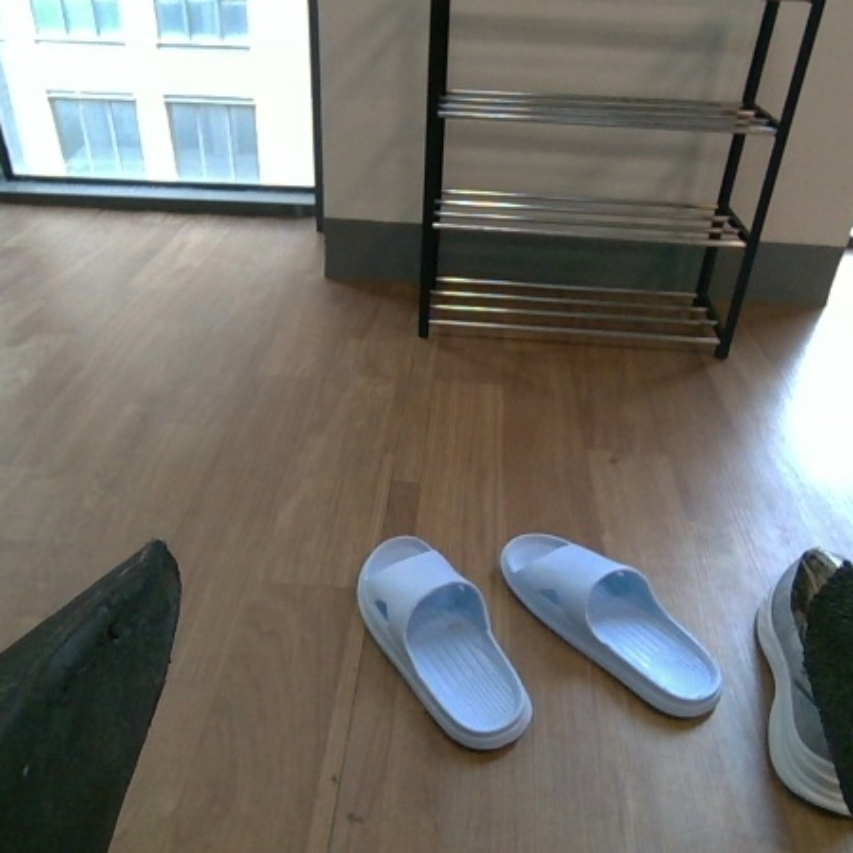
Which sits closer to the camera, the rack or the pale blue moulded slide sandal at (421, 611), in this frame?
The pale blue moulded slide sandal
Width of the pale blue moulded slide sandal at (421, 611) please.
99 mm
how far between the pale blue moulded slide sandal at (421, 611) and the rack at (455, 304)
739 mm
